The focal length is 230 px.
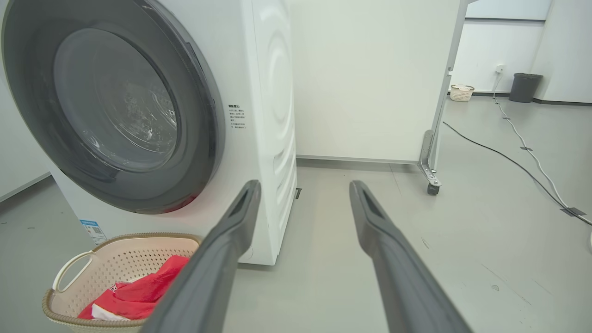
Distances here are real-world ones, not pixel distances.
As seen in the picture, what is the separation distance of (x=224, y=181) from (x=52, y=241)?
0.724 m

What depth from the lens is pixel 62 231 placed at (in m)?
0.754

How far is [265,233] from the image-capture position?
0.523m

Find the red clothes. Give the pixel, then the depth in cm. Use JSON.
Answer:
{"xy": [139, 291], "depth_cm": 42.3}

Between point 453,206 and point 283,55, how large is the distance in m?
0.758

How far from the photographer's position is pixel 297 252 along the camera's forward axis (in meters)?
0.653

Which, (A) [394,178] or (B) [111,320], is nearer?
(B) [111,320]

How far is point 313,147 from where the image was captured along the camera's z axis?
1.000 metres

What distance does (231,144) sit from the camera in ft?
1.393

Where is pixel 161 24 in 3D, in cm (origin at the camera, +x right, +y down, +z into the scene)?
(-19.2, -23.2, 31.6)

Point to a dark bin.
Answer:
(525, 87)

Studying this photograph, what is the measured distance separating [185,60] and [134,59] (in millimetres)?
133

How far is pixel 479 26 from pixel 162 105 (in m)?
3.071

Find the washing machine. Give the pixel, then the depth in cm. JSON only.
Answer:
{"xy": [273, 115], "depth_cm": 49.4}

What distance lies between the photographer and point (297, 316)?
48.9cm

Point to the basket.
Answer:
[70, 272]

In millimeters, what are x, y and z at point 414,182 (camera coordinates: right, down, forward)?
(505, -13, 965)

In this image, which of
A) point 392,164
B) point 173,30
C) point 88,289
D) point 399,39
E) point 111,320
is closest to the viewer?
point 173,30

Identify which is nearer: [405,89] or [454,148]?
[405,89]

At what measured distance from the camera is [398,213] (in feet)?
2.603

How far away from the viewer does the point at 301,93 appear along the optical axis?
88.6cm
